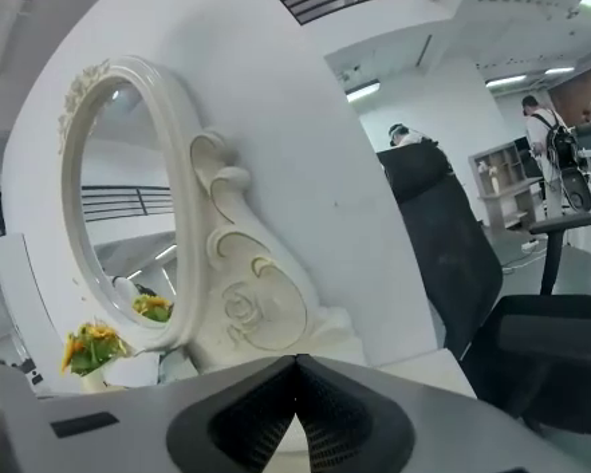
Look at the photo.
Which is closest to the camera between the spot at pixel (118,220) and the spot at pixel (412,253)? -> The spot at pixel (412,253).
Please report how much more distance separates the camera from the spot at pixel (416,86) than from the spot at pixel (316,105). [cm] -> 218.0cm.
Need to know if the spot at pixel (401,203) is further from the camera than the spot at pixel (207,268). -> Yep.
Find the depth of the spot at pixel (197,165). [cm] -> 24.5cm.
